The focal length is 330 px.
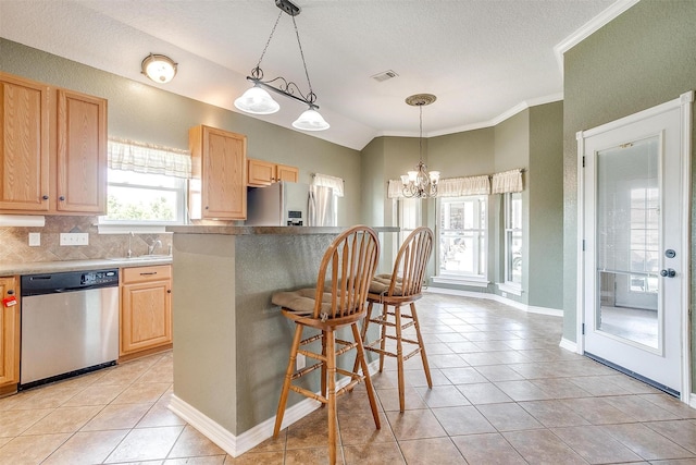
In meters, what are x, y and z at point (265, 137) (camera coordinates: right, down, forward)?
(-1.17, -1.35, 4.68)

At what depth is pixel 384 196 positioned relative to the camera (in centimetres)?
608

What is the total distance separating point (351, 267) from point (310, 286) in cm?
60

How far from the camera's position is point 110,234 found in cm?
327

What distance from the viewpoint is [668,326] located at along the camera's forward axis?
93.0 inches

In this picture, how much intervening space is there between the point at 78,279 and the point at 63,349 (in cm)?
54

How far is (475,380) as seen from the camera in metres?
2.55

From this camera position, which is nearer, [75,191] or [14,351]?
[14,351]

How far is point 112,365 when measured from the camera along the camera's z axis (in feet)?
9.30

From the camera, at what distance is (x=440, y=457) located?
1.67m

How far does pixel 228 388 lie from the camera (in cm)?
175

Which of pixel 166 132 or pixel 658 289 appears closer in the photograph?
pixel 658 289

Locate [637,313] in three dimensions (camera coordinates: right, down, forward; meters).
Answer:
(2.33, 0.65, 2.63)

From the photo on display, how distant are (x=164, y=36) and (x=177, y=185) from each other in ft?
5.11

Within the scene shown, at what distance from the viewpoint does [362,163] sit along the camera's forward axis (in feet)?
21.4

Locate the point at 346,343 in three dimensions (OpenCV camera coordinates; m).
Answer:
(-0.01, 0.65, 1.91)

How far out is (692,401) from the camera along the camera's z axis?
217 centimetres

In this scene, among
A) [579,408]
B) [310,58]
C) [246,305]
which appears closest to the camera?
[246,305]

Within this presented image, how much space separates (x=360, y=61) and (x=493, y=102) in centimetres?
232

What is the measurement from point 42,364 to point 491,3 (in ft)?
14.8

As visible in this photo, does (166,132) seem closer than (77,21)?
No

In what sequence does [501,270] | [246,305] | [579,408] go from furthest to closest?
[501,270] > [579,408] > [246,305]

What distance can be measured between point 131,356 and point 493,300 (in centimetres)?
509
